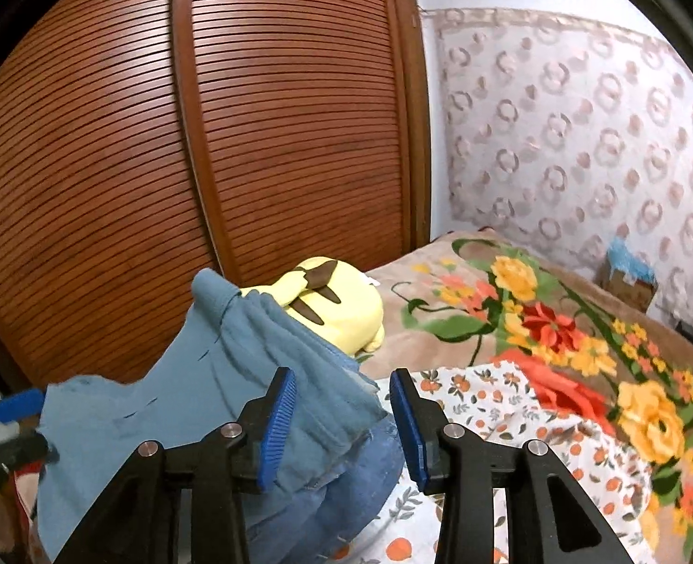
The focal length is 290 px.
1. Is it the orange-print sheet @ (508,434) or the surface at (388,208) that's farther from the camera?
That's the surface at (388,208).
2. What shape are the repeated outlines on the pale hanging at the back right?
Rings, roughly circular
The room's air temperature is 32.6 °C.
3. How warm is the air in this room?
The air in the room is 32.6 °C.
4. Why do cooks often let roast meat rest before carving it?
Resting helps the meat hold on to more of its juices when it is cut.
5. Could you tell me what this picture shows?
Black gripper fingers with blue pads are near a bluish-grey cloth, with a yellow plush toy, flower-patterned fabrics and brown slatted wood panels behind.
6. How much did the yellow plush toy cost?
The photo can't tell us its price.
